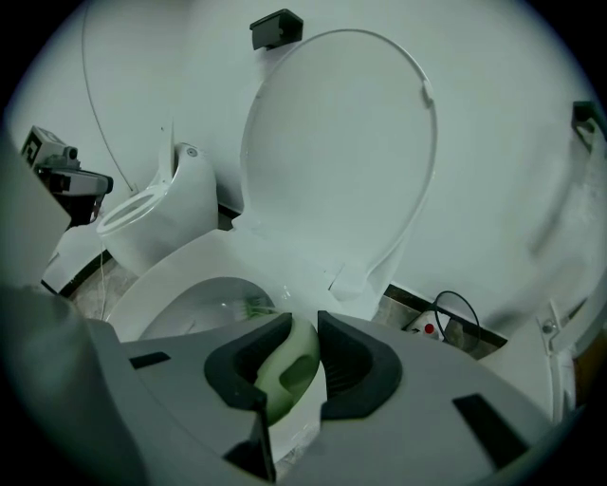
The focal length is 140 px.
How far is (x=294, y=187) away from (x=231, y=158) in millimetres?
740

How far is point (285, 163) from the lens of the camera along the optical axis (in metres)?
0.253

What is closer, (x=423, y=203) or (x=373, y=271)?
(x=423, y=203)

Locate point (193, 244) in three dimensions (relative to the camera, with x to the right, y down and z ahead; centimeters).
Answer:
(-22.5, 0.2, 24.9)

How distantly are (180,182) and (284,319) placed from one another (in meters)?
0.704

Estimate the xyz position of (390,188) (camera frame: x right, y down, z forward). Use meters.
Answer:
(0.120, -0.077, 0.178)

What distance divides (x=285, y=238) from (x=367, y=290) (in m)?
0.196

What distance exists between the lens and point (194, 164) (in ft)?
1.635

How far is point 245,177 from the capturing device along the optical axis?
0.305 meters

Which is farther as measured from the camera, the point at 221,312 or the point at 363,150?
the point at 221,312

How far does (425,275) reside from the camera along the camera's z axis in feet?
1.677

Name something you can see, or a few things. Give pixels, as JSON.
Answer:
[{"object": "toilet brush", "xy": [289, 369]}]

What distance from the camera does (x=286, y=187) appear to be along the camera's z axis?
0.272m

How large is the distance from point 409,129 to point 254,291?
14.03 inches

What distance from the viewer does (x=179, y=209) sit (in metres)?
0.503

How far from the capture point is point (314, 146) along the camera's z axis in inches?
8.45

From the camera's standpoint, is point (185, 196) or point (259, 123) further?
point (185, 196)

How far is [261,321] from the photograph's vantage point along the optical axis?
0.090 metres
